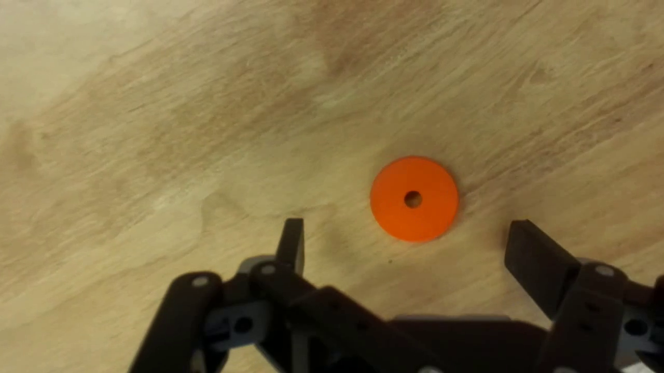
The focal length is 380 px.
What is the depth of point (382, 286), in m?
0.175
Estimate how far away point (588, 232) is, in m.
0.162
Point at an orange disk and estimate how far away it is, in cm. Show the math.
Location: (413, 188)
Edge pixels: (383, 168), (445, 231)
Size in pixels = √((445 - 383)² + (231 - 168)²) = 88 px
True size ≈ 3.7 cm
Distance = focal length · true size / size in pixels = 380 · 3.7 / 88 = 16.0 cm
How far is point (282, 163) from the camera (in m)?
0.177
